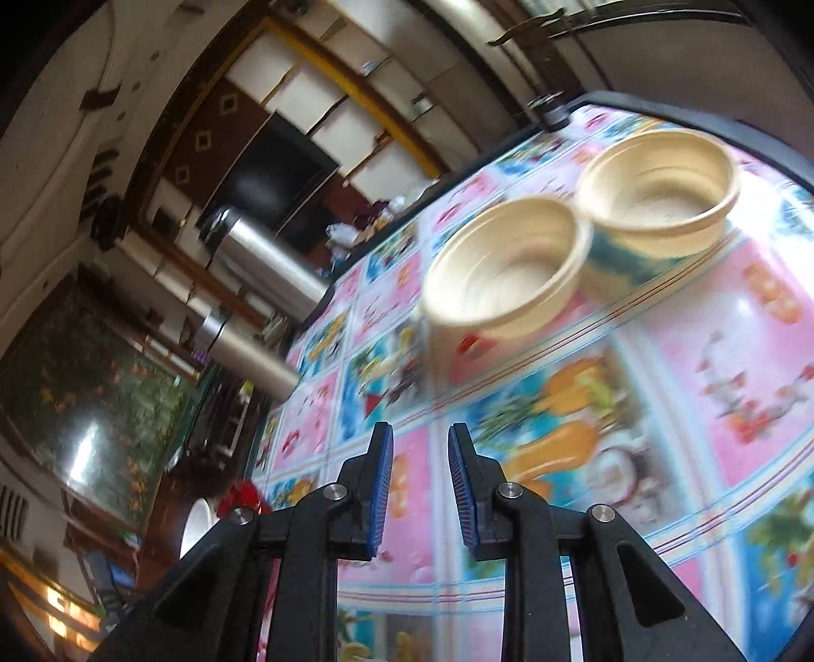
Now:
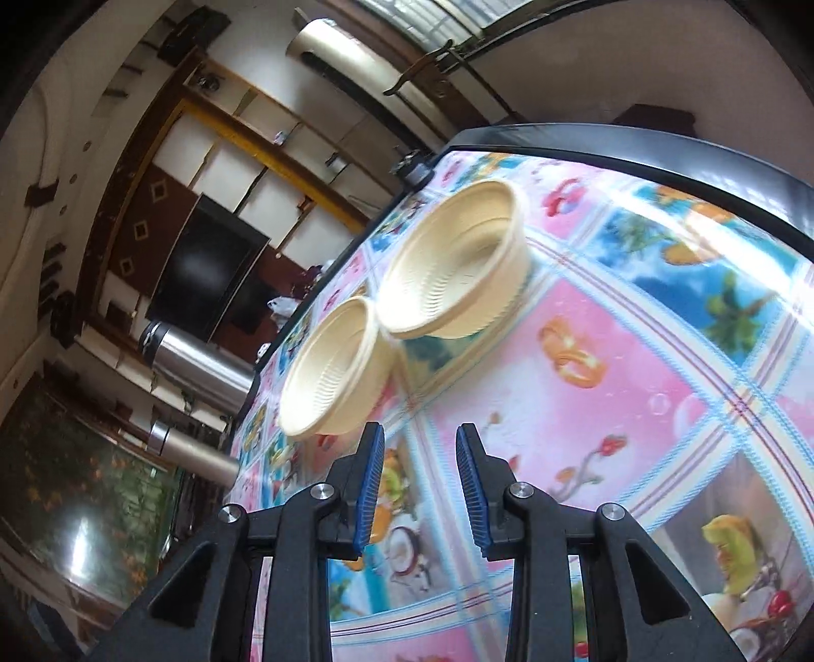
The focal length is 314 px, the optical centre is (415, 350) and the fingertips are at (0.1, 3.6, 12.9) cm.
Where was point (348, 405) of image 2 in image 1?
[551, 300]
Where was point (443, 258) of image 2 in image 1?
[628, 187]
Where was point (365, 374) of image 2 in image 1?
[581, 266]
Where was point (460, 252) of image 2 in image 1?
[642, 187]
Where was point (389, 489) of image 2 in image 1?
[594, 402]
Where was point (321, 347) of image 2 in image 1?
[476, 241]
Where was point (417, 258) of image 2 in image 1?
[607, 176]
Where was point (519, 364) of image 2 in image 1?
[729, 294]
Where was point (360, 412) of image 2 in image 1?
[546, 314]
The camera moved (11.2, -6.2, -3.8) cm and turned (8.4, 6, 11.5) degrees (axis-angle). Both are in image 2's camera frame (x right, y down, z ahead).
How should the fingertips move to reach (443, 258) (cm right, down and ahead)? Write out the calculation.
In image 1: (628, 187)
Lens distortion: too large to triangulate
Estimated depth ≈ 28.2 cm
Right of the camera ≈ 2.6 cm
Down from the camera ≈ -8.5 cm
From the fingertips = (right, down, depth) − fingertips = (2.6, -8.5, 28.2) − (0.1, 3.6, 12.9) = (2.5, -12.1, 15.3) cm
Between the fingers? no
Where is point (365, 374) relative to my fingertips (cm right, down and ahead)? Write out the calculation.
In image 1: (581, 266)
Lens distortion: too large to triangulate
Estimated depth ≈ 22.5 cm
Right of the camera = (x − centre x) × depth / focal length = (365 − 415) × 22.5 / 314 = -3.6 cm
Down from the camera = (y − centre y) × depth / focal length = (374 − 350) × 22.5 / 314 = 1.7 cm
From the fingertips = (right, down, depth) − fingertips = (-3.6, 1.7, 22.5) − (0.1, 3.6, 12.9) = (-3.7, -1.9, 9.6) cm
Between the fingers? no
